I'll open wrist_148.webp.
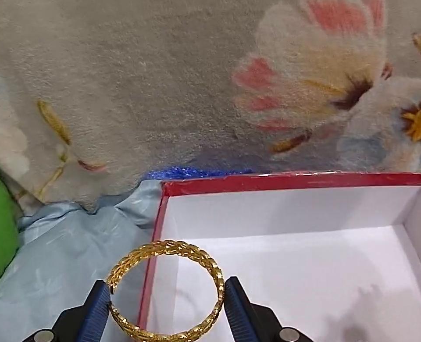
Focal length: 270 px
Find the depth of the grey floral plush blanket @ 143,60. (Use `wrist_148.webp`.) Approximately 25.6 centimetres
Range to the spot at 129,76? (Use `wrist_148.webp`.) Approximately 26.7 centimetres
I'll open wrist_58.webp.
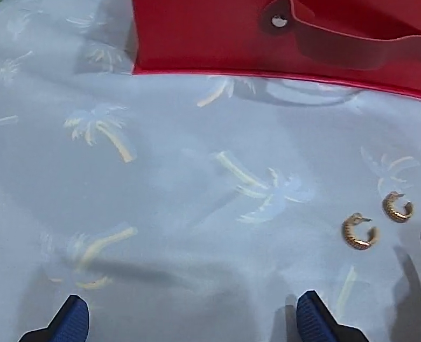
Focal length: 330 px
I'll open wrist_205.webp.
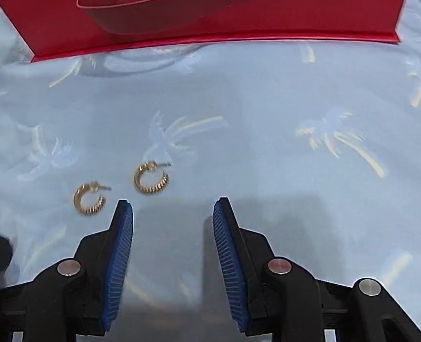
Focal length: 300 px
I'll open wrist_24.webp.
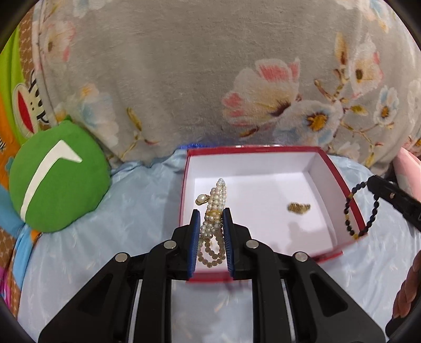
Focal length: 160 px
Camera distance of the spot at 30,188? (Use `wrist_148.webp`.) Approximately 34.9 centimetres
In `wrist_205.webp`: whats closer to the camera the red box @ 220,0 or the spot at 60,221 The spot at 60,221
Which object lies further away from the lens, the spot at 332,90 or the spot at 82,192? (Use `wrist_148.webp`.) The spot at 82,192
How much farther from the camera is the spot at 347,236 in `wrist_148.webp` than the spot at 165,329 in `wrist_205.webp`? 18.6 centimetres
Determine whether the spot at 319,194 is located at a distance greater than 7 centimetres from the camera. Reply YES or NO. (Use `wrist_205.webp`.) YES
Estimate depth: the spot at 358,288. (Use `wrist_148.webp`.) Approximately 24.7 centimetres
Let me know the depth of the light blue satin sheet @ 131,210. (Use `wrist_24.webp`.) Approximately 33.0 centimetres
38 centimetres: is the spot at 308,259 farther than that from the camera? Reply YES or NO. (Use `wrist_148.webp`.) NO
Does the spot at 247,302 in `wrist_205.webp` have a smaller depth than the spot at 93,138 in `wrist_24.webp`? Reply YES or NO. YES
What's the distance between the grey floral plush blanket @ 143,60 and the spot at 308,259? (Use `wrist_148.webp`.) Approximately 27.8 centimetres
